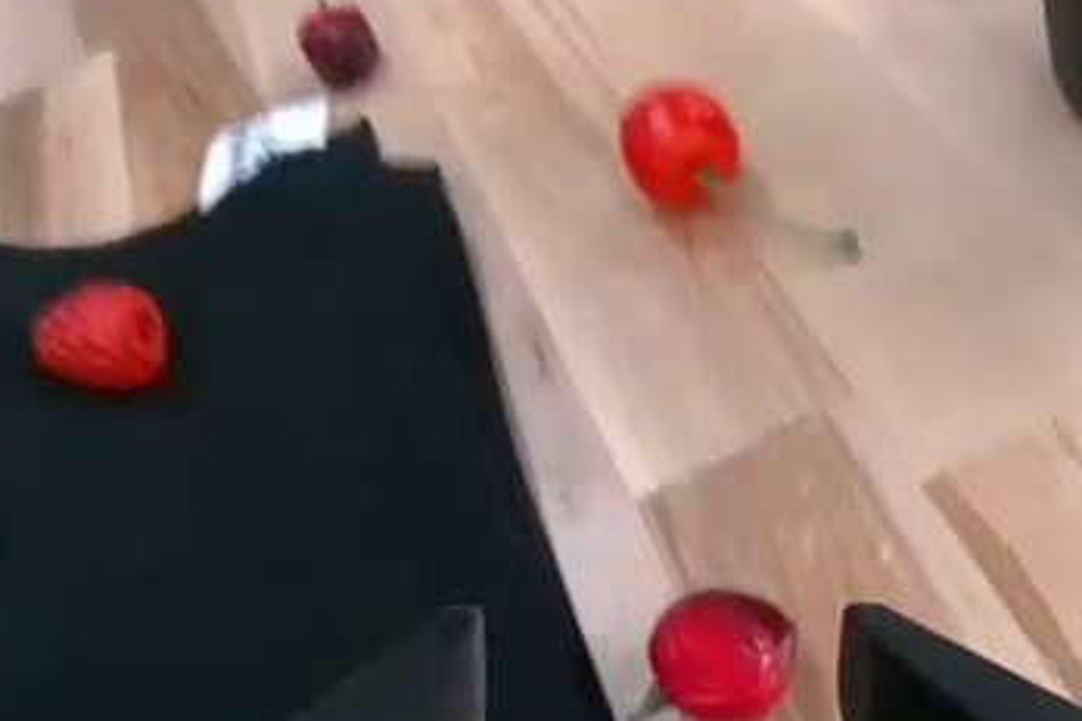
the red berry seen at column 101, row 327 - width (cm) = 3
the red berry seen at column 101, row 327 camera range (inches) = 9
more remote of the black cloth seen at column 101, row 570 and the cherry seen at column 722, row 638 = black cloth
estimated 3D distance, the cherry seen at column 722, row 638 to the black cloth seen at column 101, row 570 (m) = 0.12
